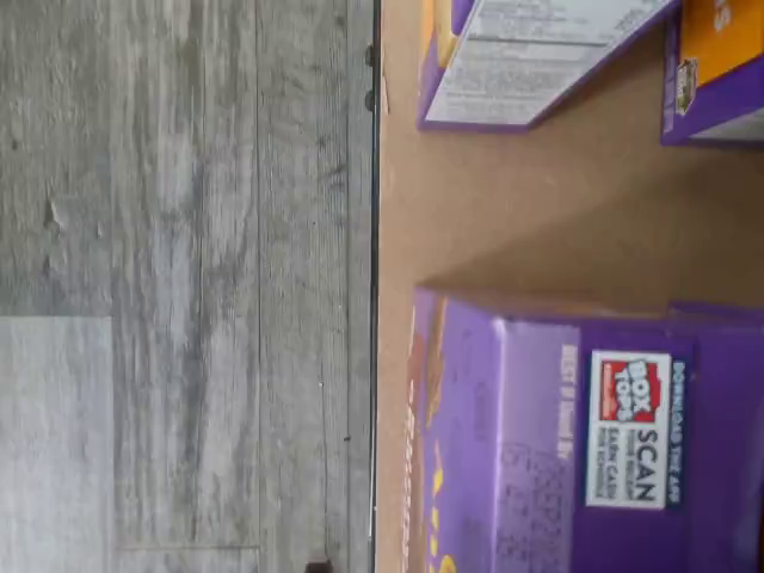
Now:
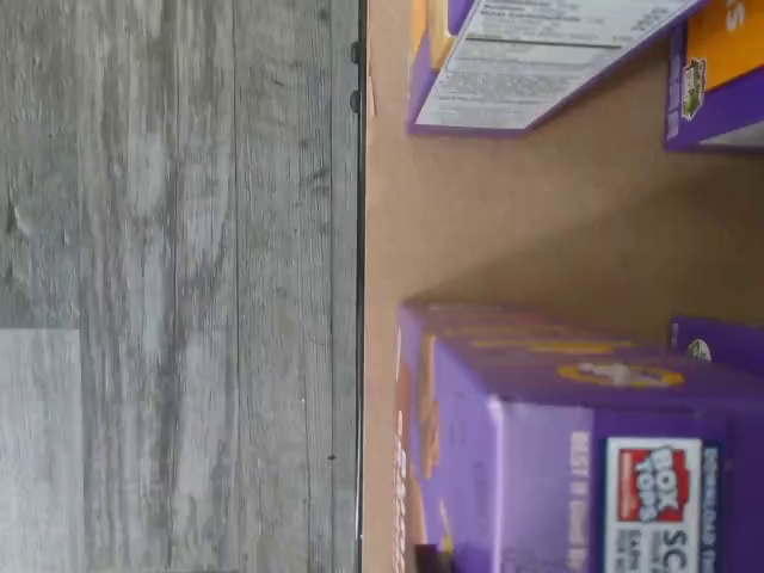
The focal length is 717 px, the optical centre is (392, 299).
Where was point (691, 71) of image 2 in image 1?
[684, 69]
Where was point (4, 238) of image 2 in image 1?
[41, 230]
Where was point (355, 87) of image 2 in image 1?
[369, 88]
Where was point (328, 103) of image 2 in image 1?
[345, 103]
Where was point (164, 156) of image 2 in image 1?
[190, 155]
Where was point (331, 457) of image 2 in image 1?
[347, 439]
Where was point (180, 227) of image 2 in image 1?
[206, 221]
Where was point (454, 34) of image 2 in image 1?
[457, 34]
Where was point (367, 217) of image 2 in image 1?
[380, 209]
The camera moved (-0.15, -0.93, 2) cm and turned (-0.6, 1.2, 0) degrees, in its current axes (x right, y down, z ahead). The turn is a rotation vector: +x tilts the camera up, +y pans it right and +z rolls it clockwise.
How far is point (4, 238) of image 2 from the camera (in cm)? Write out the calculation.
Match in image 1: (41, 230)
Lens distortion: small
With the camera's turn undone = (41, 230) rotated by (0.6, -1.2, 0) degrees = (22, 222)
Disparity in x = 22 - 4 = 18 px
Pixels from centre = 22 - 392 = -370 px
Depth = (focal length · move right - pixels from centre · move ahead) / disparity = (717 · (-0.15) - (-370) · 2) / 18 = (-107.55 - (-740)) / 18 = 632.45 / 18 = 35.1 cm
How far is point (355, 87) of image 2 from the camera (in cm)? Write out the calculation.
Match in image 1: (369, 88)
Lens distortion: small
With the camera's turn undone = (369, 88) rotated by (0.6, -1.2, 0) degrees = (354, 80)
Disparity in y = 80 - 87 = -7 px, too small to triangulate
Depth by eye ≈ 35.8 cm
